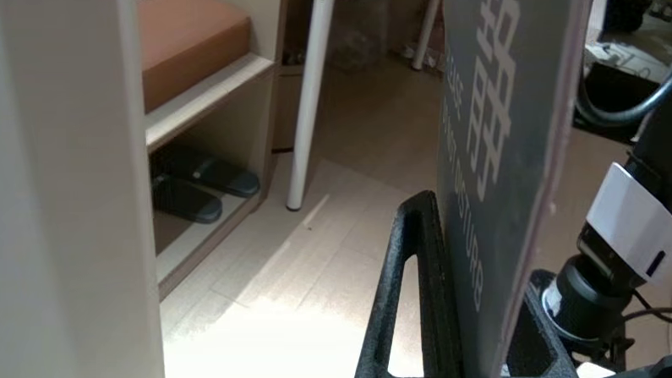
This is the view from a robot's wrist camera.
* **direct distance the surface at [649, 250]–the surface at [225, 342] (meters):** 0.885
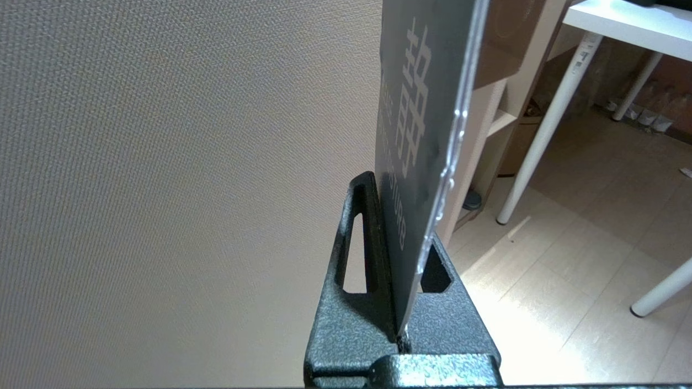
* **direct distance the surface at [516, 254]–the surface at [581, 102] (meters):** 0.956
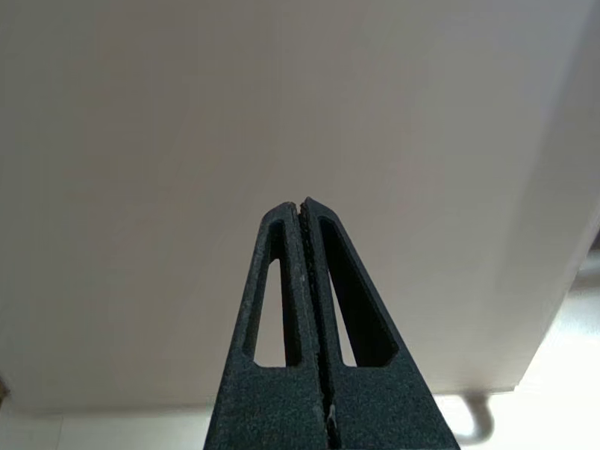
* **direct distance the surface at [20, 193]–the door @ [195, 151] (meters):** 0.229
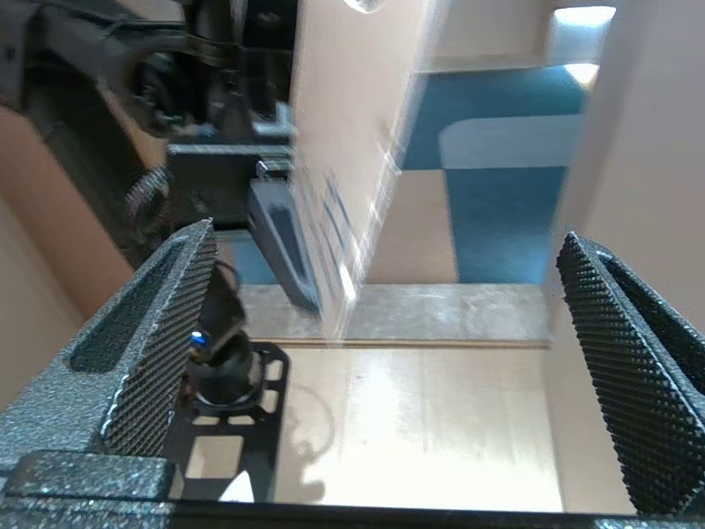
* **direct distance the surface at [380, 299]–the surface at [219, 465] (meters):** 0.977
